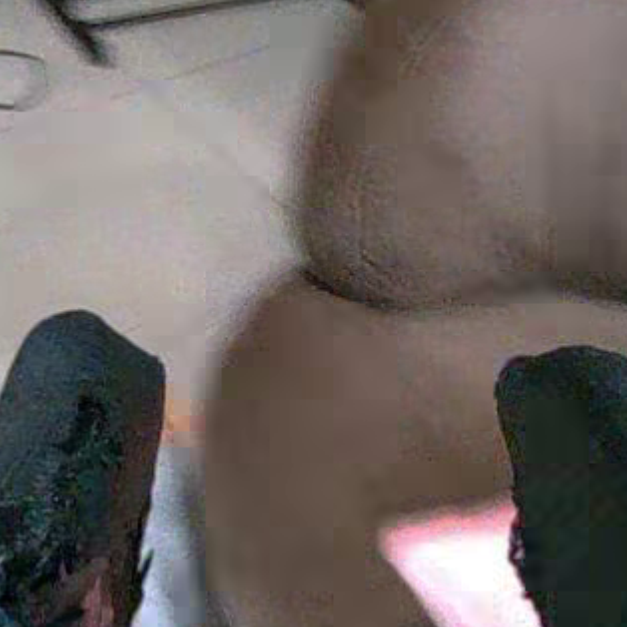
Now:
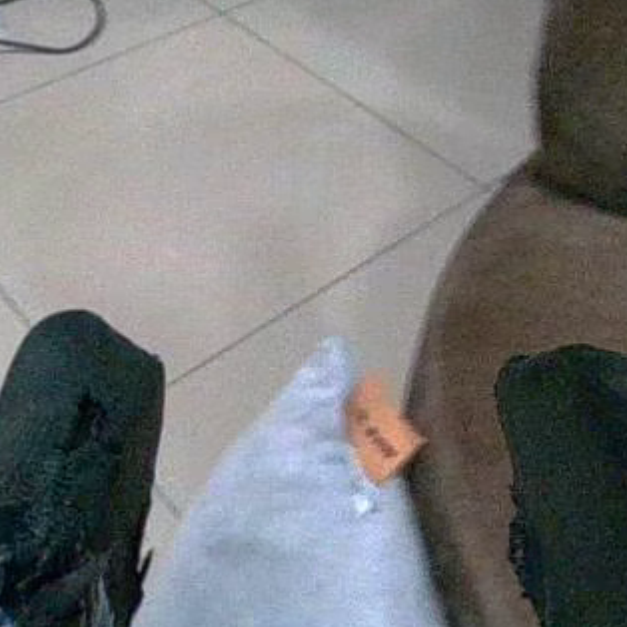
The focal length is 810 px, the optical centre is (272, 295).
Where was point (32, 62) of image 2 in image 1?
out of view
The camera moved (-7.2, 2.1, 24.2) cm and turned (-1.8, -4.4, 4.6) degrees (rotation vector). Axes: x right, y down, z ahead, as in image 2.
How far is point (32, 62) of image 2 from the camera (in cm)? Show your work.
Match in image 1: out of view, so can't triangulate
Depth by eye ≈ 116.8 cm
